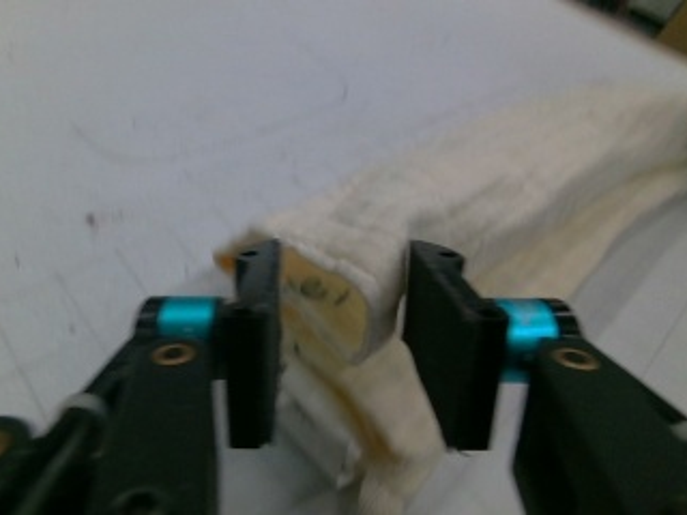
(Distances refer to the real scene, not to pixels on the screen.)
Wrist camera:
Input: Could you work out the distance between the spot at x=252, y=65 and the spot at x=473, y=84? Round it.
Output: 14 cm.
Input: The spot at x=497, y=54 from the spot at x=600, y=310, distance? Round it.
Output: 23 cm.
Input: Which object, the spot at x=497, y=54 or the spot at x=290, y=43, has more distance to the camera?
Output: The spot at x=497, y=54.
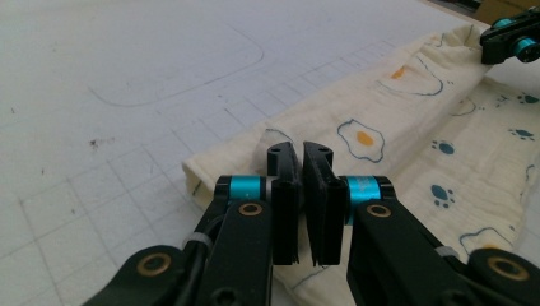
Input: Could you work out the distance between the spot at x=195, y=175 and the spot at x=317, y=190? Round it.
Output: 6 cm.
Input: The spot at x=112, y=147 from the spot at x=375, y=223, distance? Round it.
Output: 15 cm.
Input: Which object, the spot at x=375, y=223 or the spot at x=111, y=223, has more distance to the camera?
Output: The spot at x=111, y=223.
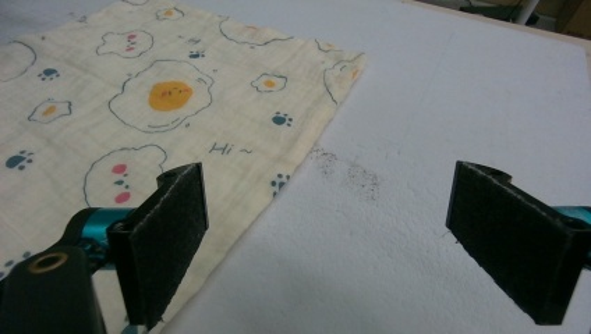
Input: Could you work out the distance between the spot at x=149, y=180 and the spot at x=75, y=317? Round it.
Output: 14 cm.
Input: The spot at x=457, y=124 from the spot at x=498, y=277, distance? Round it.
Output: 17 cm.
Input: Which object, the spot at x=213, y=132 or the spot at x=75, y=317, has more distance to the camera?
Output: The spot at x=213, y=132.
